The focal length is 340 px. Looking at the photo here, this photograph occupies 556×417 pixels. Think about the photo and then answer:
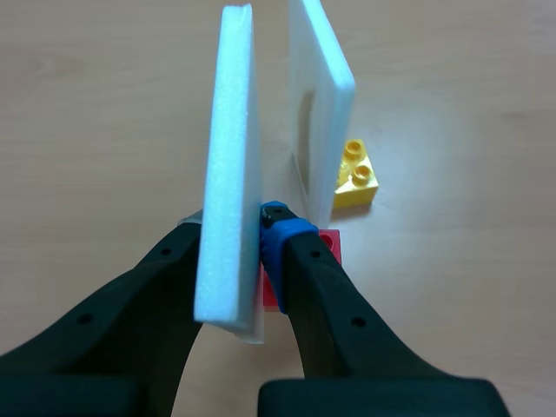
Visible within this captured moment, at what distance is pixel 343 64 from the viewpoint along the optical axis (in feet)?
0.310

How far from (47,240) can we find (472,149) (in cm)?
27.7

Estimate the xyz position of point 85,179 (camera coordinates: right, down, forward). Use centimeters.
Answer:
(-13.2, -1.8, 22.5)

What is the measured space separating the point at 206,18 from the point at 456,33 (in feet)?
0.669

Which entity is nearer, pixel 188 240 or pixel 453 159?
pixel 188 240

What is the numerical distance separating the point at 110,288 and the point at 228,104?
2.02 inches

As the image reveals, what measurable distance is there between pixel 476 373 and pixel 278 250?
0.455ft

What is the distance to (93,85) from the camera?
0.259 m

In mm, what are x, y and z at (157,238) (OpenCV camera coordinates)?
(-76, 19, 206)

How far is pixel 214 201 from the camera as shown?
0.251 feet

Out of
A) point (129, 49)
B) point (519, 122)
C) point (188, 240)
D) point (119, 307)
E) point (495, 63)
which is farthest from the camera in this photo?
point (129, 49)

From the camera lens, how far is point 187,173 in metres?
0.223

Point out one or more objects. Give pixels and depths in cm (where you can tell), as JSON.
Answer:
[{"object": "red brick", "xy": [331, 244]}, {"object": "yellow brick", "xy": [355, 174], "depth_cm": 18.3}, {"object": "bench", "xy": [105, 104], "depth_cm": 25.1}]

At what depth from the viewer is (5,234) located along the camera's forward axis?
0.210 m

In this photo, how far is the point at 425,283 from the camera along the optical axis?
0.188 m

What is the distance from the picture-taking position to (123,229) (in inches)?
8.21

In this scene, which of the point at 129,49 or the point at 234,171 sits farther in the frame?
the point at 129,49

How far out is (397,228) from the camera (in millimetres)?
202
